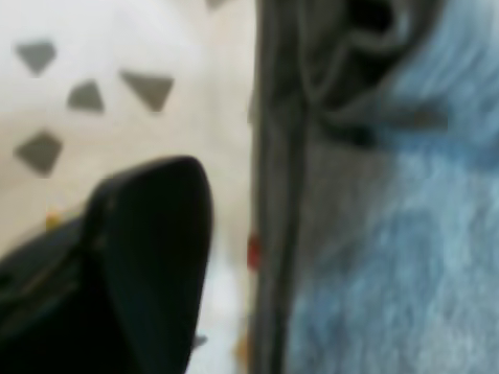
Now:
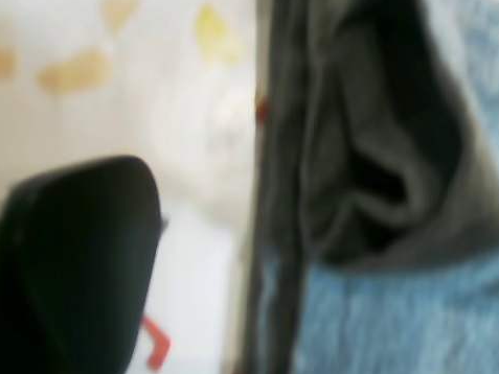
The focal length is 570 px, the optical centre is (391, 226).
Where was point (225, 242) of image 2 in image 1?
[232, 102]
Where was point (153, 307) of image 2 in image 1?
hidden
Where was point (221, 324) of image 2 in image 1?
[235, 184]
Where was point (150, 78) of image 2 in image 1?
out of view
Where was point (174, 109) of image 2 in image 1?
out of view
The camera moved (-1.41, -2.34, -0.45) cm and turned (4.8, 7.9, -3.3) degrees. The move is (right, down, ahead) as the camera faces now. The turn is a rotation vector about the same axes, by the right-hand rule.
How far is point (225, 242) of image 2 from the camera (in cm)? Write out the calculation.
In image 1: (232, 102)
Lens distortion: small
With the camera's turn undone = (232, 102) rotated by (-4.8, -7.9, 3.3) degrees = (153, 135)
Disparity in y = 135 − 242 = -107 px
Pixels from centre = 135 − 226 = -91 px
Depth = (focal length × move down − pixels from centre × move ahead) ÷ disparity = (570 × (-2.34) − (-91) × (-0.45)) ÷ (-107) = (-1333.8 − 40.95) ÷ (-107) = -1374.75 ÷ (-107) = 12.8 cm
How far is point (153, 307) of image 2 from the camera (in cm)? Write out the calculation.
In image 1: hidden, so can't triangulate
Depth ≈ 12.0 cm
